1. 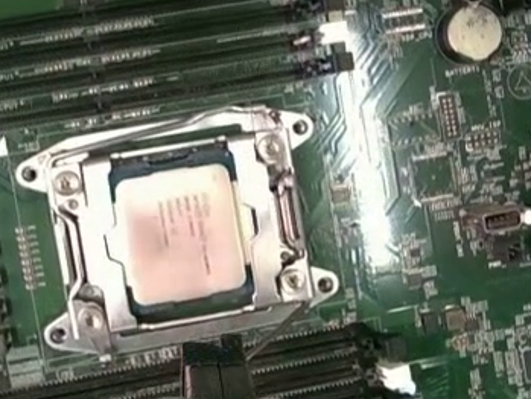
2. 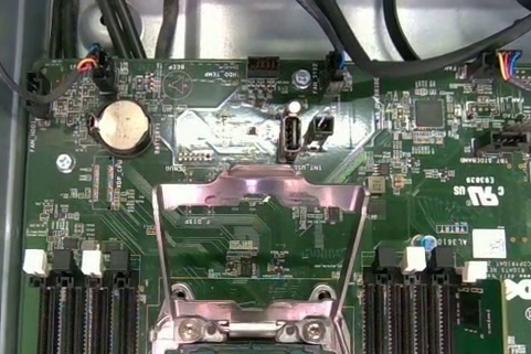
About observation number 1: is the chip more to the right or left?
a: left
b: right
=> a
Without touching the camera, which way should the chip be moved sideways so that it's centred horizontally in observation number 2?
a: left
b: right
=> a
